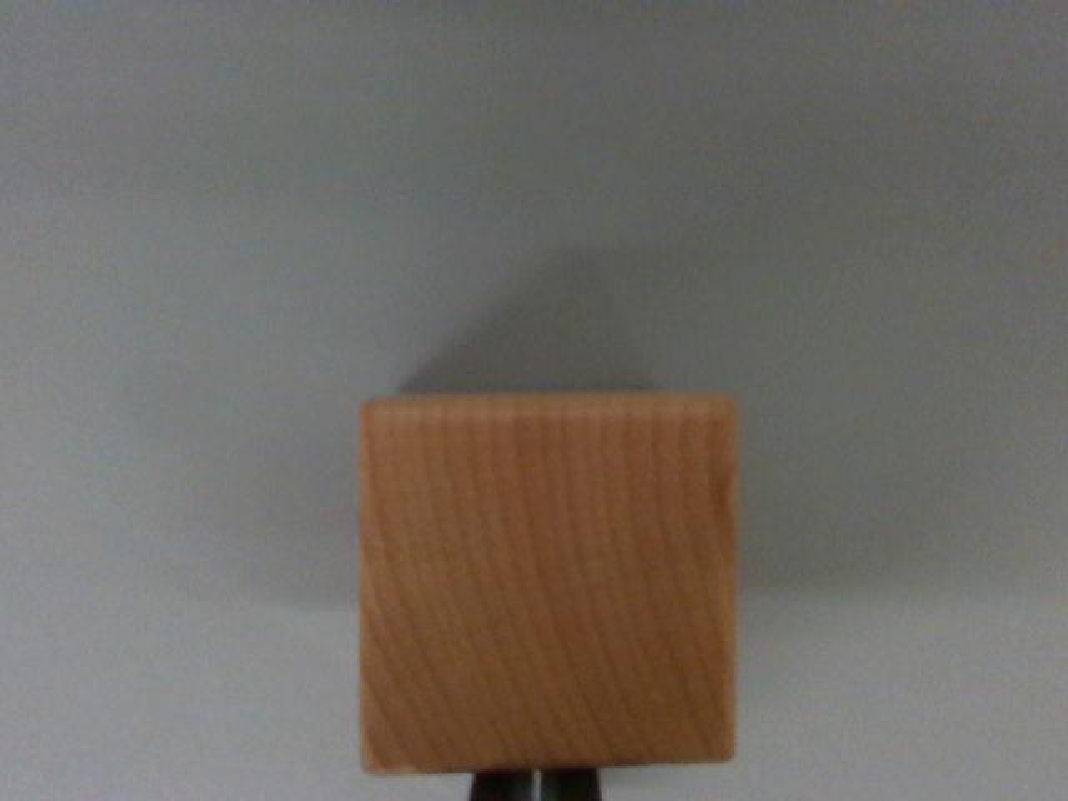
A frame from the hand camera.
Question: Is the light wooden cube more than 2 centimetres wide, edge to edge? Answer yes or no.
Answer: Yes

